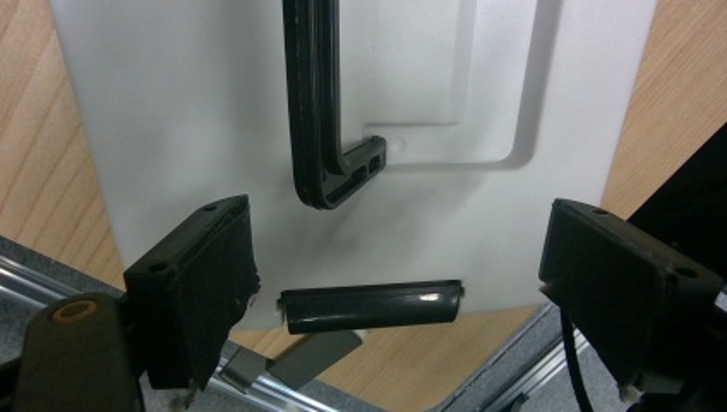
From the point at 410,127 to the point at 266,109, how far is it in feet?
0.149

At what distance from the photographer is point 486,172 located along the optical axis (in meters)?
0.128

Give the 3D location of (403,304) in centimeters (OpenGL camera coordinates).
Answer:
(1.5, -3.7, -14.0)

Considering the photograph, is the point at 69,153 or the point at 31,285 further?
the point at 31,285

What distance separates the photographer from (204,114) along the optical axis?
0.358 ft

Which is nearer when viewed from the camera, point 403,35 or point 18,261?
point 403,35

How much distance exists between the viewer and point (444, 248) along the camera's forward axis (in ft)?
0.448

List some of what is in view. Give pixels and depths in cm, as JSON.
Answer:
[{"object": "latch", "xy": [369, 306], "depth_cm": 13.8}, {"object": "handle", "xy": [318, 110], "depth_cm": 7.4}]

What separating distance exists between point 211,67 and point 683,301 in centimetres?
12.0

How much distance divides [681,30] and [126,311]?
0.671 feet

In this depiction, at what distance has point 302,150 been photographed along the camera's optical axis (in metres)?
0.075

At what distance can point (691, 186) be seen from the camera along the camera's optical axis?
0.271 meters

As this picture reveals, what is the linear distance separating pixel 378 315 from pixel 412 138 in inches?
2.61

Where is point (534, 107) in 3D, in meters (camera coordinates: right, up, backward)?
(0.056, 0.033, -0.122)

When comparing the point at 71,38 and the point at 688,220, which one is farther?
the point at 688,220

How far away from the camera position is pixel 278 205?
0.123 metres

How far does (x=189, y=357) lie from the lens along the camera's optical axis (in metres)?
0.066

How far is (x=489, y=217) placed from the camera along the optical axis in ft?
0.440
